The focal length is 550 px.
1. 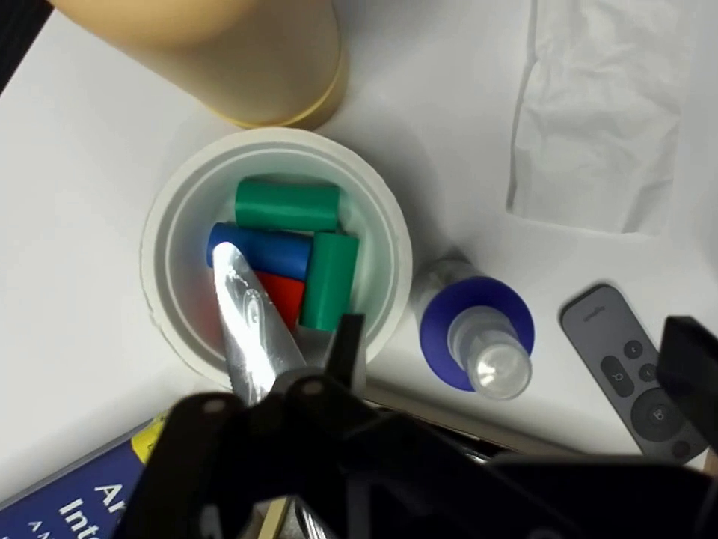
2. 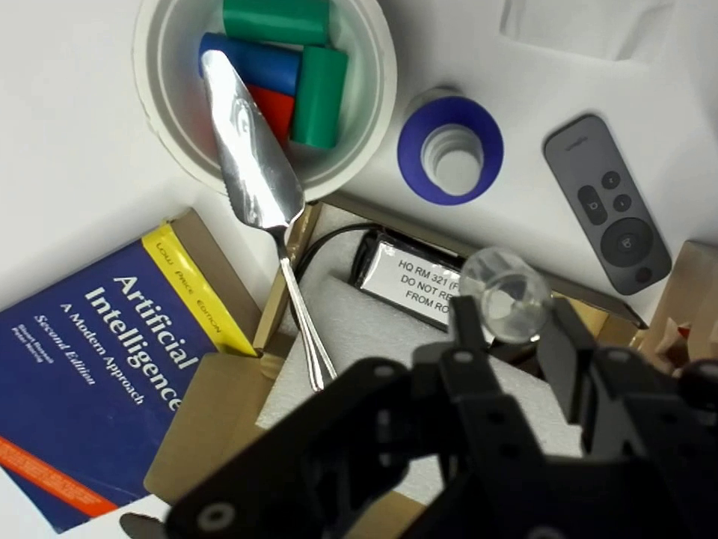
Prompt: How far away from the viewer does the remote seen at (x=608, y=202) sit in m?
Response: 0.386 meters.

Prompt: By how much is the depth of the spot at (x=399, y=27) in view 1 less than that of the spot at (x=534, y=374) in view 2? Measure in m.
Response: 0.063 meters.

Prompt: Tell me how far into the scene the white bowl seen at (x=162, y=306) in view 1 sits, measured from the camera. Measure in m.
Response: 0.324 meters.

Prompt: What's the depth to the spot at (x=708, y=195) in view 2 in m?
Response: 0.382 meters.

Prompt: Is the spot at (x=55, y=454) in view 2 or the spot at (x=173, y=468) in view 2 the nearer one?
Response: The spot at (x=173, y=468) in view 2.

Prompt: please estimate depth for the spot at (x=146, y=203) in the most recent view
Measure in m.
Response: 0.425 meters.

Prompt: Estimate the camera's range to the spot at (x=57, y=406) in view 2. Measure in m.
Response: 0.445 meters.

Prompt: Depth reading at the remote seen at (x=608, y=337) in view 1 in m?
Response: 0.363 meters.

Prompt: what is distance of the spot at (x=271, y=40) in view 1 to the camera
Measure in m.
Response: 0.210 meters.

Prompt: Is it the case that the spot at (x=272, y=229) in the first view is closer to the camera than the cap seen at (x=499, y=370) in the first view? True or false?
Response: False.

